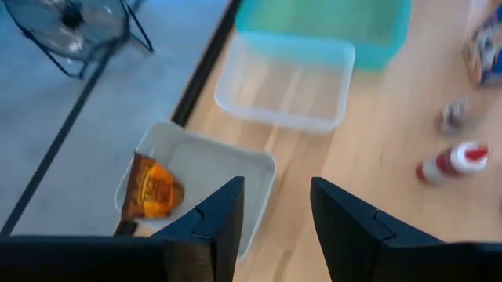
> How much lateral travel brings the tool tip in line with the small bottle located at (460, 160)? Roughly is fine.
right 8 inches
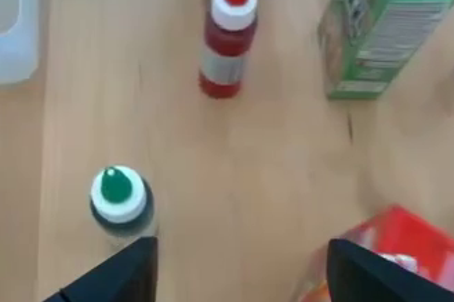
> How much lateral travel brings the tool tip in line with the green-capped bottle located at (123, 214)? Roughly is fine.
left 2 inches
